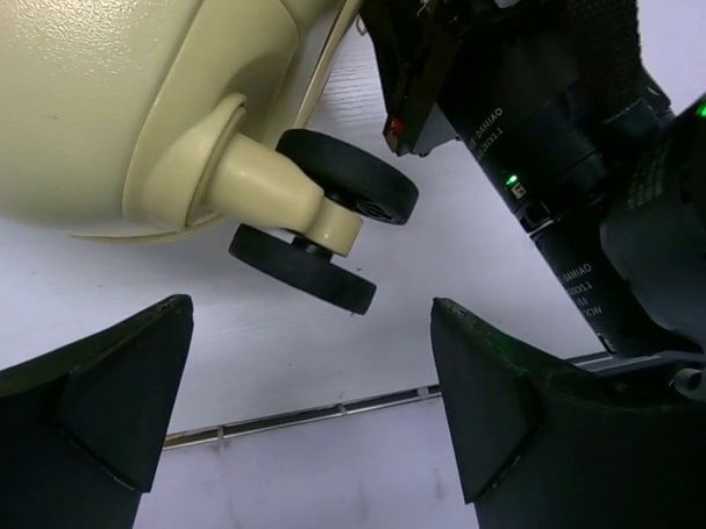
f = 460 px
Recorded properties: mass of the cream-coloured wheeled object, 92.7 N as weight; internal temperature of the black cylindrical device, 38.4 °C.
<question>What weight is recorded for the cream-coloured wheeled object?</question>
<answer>The recorded weight of the cream-coloured wheeled object is 92.7 N.</answer>
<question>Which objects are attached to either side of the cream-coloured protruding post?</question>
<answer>Two black wheels</answer>
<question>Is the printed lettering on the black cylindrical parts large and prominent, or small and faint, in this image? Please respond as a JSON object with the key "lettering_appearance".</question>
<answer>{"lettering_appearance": "small and faint"}</answer>
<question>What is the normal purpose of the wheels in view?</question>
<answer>Rolling an object along a surface</answer>
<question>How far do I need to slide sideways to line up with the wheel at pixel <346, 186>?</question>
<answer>13 mm to the right</answer>
